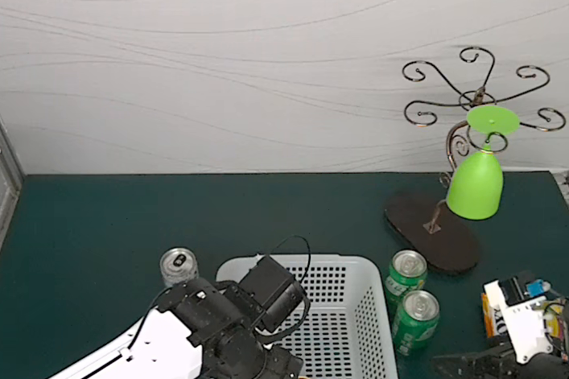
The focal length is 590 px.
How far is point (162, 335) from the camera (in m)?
0.53
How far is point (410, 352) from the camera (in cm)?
97.1
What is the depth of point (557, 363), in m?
0.61
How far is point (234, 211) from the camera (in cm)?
116.6
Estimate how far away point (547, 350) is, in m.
0.64
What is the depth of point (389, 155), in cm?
125.2
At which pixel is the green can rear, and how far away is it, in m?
(408, 270), 0.960 m
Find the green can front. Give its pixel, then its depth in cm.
(418, 311), 91.0 cm
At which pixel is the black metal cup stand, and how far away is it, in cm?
(445, 235), 113.9 cm
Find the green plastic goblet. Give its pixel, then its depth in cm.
(475, 192), 94.0 cm
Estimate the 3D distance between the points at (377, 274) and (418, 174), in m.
0.35
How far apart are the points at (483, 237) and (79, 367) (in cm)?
87.3
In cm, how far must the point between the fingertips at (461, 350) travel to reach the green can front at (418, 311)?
18.3
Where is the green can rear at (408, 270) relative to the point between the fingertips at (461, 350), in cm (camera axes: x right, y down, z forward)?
-1.4, -8.4, 23.1
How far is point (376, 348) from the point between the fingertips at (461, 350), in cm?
18.9
